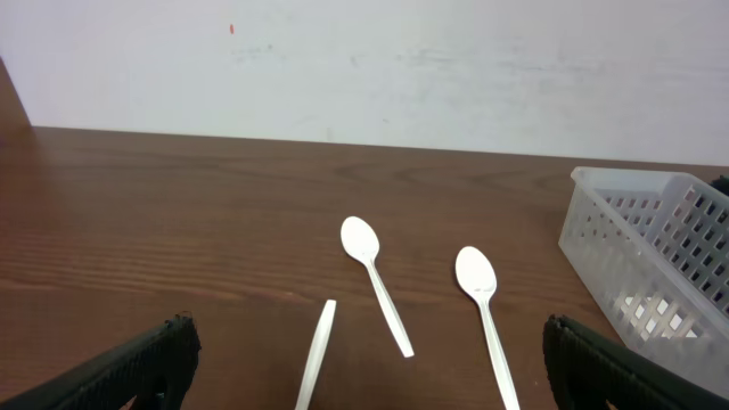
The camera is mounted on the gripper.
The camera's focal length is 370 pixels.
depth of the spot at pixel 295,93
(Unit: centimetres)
56.6
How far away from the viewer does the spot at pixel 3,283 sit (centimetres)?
32.3
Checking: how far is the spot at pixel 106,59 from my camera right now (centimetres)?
54.1
